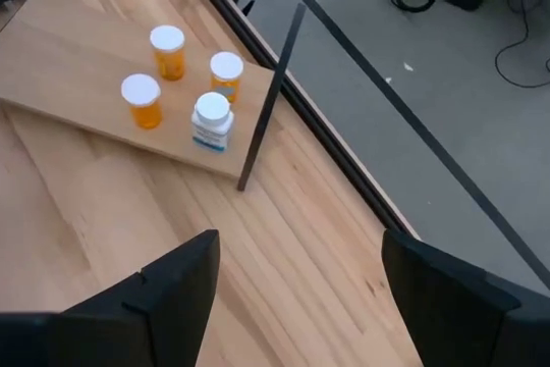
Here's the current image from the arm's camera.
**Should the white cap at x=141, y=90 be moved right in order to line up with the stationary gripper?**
yes

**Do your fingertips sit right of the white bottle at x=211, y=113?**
yes

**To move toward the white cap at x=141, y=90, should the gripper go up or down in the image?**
up

